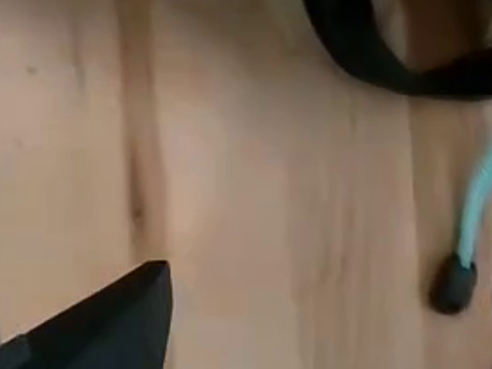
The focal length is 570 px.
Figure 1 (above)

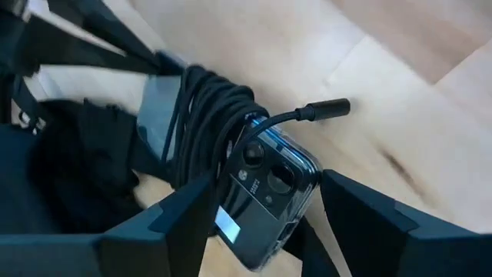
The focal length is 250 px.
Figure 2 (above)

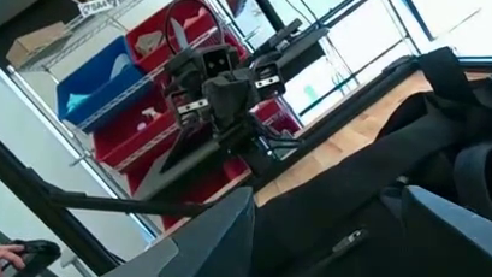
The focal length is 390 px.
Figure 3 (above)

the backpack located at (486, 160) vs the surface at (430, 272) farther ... The backpack located at (486, 160).
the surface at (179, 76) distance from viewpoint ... 66.9 centimetres.
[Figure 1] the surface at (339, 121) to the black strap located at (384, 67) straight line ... 2.2 centimetres.
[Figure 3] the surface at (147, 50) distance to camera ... 204.1 centimetres.
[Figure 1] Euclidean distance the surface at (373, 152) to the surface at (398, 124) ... 1.2 centimetres.
